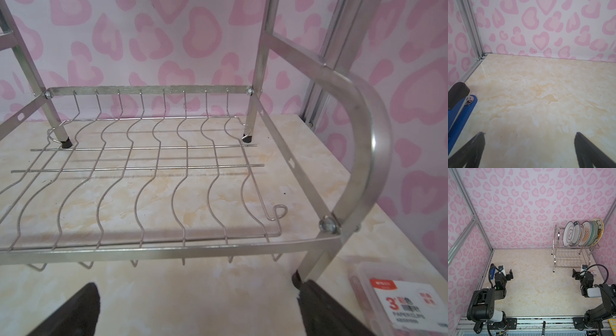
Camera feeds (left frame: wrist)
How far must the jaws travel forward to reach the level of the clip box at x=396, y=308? About 29mm along the axis.
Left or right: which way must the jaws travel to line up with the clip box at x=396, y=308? Confirmed: right.
